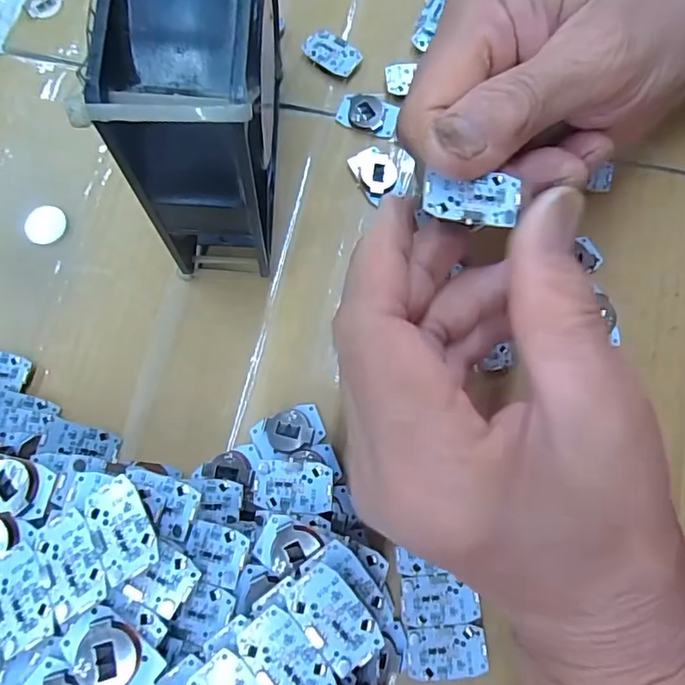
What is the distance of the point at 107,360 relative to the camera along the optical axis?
0.770 feet

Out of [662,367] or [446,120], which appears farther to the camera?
[662,367]

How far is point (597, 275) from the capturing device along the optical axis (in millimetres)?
234

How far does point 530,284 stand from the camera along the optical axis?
0.14 metres

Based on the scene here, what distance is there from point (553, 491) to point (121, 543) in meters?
0.12

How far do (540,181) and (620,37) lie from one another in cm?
4.4

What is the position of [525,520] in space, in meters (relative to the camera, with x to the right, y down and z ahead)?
(0.041, 0.040, 0.119)

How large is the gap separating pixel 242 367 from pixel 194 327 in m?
0.03

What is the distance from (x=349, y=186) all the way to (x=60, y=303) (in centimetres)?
14.7

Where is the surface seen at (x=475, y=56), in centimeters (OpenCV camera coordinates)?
(4.2, -9.0, 16.3)

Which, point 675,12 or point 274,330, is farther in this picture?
point 274,330

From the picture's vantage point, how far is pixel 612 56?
15.1 centimetres

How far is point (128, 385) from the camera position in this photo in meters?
0.23

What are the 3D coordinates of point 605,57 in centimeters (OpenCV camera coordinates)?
(7.7, -8.3, 15.2)

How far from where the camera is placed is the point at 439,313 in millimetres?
174

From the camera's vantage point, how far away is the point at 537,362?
0.451 ft

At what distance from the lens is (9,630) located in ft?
0.50

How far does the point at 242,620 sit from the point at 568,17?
21.1 cm

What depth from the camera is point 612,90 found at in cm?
15.8

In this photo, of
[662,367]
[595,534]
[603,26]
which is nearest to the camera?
[595,534]

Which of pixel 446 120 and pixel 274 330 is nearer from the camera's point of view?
pixel 446 120

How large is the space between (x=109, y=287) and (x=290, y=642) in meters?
0.17

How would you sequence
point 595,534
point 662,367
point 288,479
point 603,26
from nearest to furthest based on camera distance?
point 595,534
point 603,26
point 288,479
point 662,367
